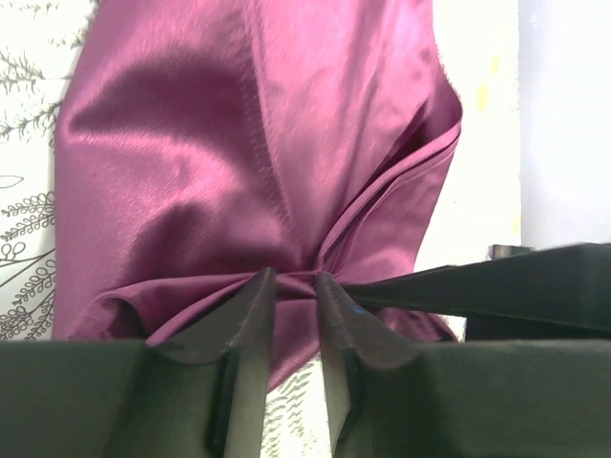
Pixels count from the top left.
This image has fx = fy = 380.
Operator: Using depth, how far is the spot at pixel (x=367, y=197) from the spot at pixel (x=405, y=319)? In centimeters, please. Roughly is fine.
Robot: Best guess: 7cm.
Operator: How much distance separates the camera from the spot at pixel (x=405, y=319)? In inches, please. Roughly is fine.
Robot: Close to 8in.
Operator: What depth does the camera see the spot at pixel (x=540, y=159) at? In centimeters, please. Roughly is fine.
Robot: It's about 49cm away.
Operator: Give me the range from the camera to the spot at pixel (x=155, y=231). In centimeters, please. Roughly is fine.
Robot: Roughly 12cm from the viewpoint.
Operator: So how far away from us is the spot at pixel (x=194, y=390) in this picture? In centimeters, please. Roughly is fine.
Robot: Looks like 5cm.
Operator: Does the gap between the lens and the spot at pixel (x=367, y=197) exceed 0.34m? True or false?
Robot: False
